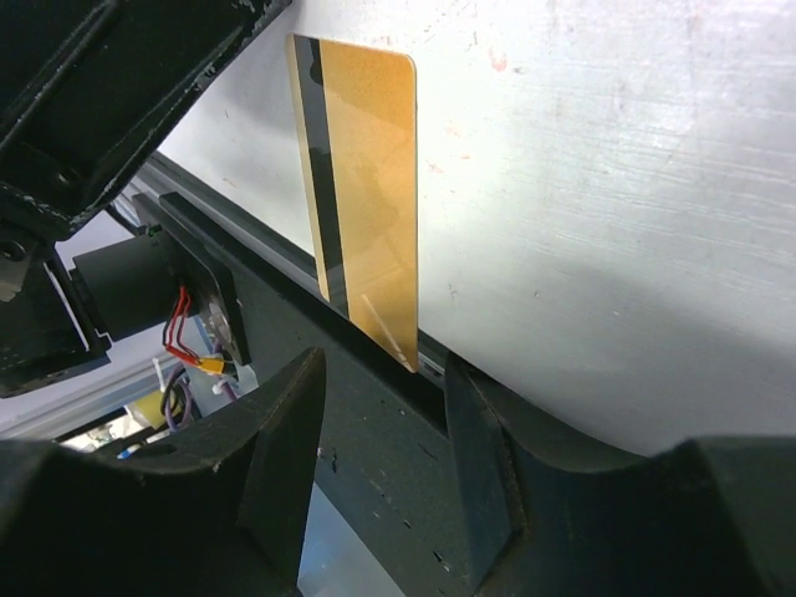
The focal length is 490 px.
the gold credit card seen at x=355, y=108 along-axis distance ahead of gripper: 3.0 centimeters
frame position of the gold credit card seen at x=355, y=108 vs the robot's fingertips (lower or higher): higher
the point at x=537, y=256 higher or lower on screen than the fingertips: higher
